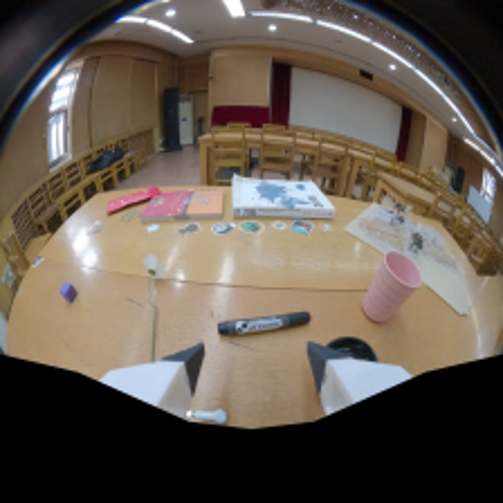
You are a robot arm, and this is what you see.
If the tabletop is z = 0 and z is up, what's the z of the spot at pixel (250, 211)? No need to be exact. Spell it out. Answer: Nineteen millimetres
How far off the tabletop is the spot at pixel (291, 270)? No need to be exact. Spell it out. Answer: Zero millimetres
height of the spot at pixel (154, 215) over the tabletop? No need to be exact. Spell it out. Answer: Eighteen millimetres
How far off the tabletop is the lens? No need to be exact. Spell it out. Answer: Two hundred fifty-eight millimetres
